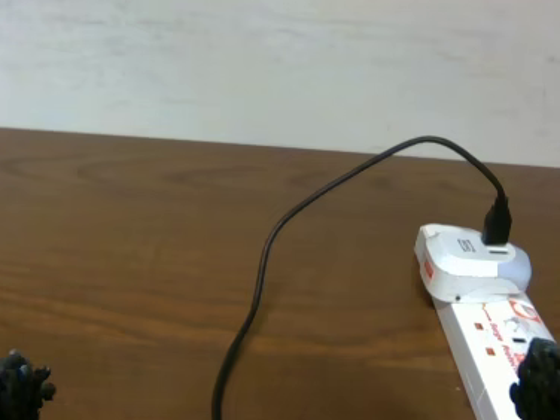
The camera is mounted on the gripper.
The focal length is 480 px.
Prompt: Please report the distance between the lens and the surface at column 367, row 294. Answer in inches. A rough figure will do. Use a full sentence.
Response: From the viewpoint of this photo, the surface at column 367, row 294 is 15 inches away.

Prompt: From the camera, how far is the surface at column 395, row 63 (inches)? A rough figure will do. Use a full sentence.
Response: The surface at column 395, row 63 sits 22 inches from the camera.

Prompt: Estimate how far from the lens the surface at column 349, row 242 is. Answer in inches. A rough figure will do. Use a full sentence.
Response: The camera sees the surface at column 349, row 242 at a depth of 17 inches.

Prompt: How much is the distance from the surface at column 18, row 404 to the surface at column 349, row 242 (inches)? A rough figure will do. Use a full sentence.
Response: In the real scene, the surface at column 18, row 404 and the surface at column 349, row 242 are separated by 15 inches, point to point.

